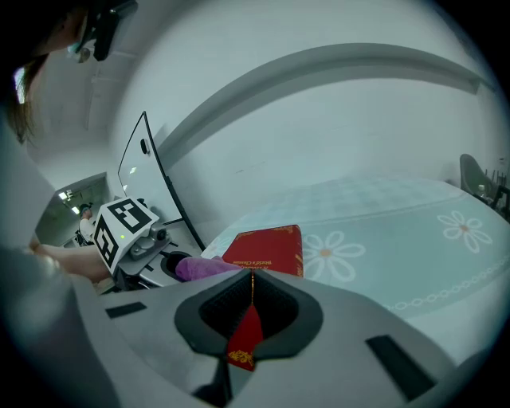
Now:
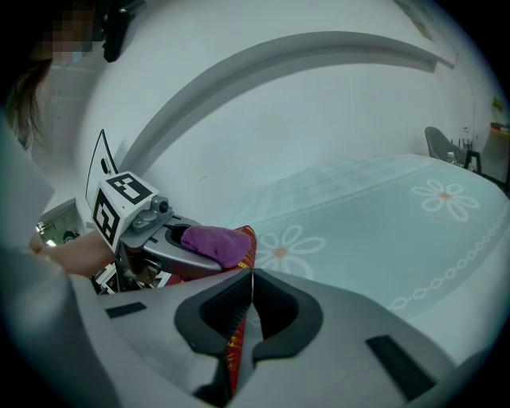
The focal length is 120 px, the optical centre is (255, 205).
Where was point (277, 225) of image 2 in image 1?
[319, 228]
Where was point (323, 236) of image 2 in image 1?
[363, 244]
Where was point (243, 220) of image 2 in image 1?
[281, 218]
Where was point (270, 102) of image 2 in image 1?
[316, 107]
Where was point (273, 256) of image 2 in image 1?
[319, 255]
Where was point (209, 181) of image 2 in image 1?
[245, 175]
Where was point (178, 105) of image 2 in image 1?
[224, 98]
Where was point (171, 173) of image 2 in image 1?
[209, 162]
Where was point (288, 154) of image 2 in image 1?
[326, 160]
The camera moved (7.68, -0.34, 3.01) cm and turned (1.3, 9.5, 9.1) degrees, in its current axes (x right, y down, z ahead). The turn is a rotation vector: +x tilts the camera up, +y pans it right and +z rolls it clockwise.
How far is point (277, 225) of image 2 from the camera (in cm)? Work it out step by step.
Match in image 1: (319, 228)
Lens distortion: too large to triangulate
Depth ≈ 30.4 cm
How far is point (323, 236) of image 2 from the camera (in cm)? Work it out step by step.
Match in image 1: (363, 244)
Lens distortion: too large to triangulate
Depth ≈ 20.0 cm
